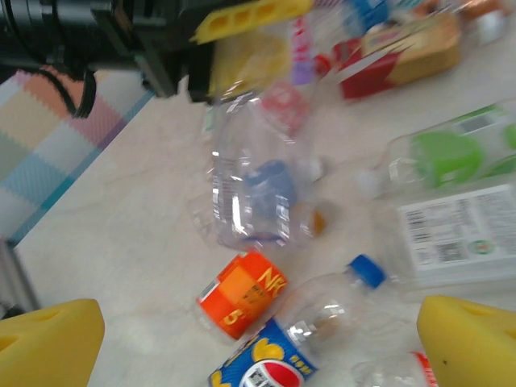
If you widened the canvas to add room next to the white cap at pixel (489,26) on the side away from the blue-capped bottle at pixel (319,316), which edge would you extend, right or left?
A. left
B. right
B. right
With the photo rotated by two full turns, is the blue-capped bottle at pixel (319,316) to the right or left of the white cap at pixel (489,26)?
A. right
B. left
B. left
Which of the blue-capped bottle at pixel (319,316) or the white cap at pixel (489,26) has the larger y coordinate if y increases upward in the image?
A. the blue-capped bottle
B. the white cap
B. the white cap
